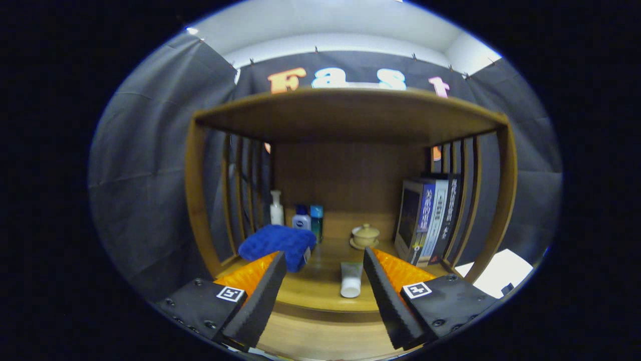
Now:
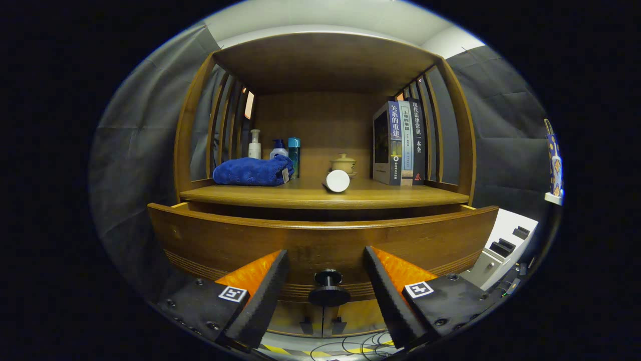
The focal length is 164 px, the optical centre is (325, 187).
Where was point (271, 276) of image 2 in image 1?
on the gripper
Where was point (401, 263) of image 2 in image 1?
on the gripper
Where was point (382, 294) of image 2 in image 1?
on the gripper
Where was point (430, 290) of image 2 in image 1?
on the gripper
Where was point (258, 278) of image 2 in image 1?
on the gripper
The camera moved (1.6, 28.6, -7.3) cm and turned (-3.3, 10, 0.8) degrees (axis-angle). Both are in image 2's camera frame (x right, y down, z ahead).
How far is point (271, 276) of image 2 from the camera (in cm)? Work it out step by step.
Same point in image 1: it moves with the camera, so can't triangulate
Depth by eye: about 9.8 cm
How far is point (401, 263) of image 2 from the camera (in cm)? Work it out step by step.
Same point in image 1: it moves with the camera, so can't triangulate
Depth by eye: about 10.9 cm
